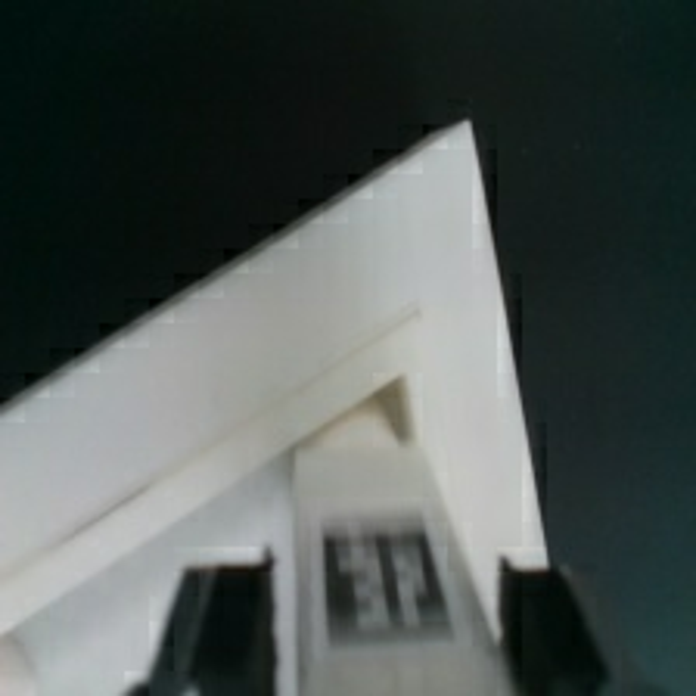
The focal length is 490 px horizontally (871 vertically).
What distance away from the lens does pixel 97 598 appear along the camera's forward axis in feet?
0.478

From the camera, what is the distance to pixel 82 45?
13.2cm

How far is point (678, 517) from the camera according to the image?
16.8 centimetres

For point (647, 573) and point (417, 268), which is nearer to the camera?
point (417, 268)

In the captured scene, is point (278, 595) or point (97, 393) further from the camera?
point (278, 595)

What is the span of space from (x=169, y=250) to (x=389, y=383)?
0.066 m

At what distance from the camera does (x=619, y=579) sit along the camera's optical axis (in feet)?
0.549

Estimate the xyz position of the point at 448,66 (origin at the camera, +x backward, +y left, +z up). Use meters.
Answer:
(-0.144, -0.028, 0.045)

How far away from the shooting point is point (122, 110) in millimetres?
135

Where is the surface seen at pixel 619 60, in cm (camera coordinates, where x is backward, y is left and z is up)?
(-15.0, -8.1, 4.8)

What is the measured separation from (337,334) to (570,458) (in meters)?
0.088

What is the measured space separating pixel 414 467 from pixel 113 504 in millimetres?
73

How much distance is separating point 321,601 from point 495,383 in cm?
6.4

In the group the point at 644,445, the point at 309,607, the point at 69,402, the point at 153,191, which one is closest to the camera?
the point at 309,607

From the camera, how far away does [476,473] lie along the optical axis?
127mm

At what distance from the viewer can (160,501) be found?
12.0cm

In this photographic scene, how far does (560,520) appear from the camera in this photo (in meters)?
0.162

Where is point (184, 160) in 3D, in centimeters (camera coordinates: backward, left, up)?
(-13.8, 4.7, 2.9)

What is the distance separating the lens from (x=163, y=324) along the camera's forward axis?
11.6 centimetres

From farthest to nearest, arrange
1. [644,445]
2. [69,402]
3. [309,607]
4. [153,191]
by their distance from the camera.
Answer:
[644,445]
[153,191]
[69,402]
[309,607]

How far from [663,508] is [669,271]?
4.5 centimetres

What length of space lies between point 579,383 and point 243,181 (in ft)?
0.363

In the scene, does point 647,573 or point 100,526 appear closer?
point 100,526
